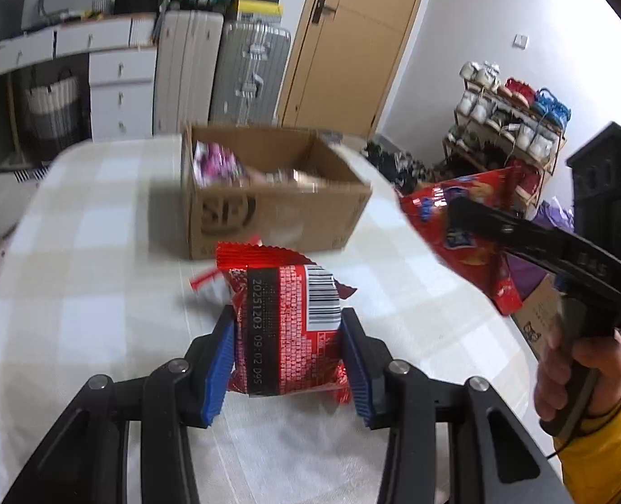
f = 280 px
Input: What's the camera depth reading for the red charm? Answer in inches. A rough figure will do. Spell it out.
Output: Can't see any red charm
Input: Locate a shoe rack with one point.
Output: [505, 122]
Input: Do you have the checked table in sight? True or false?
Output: True
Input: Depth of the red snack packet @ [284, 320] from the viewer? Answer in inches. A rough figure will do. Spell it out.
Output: Four inches
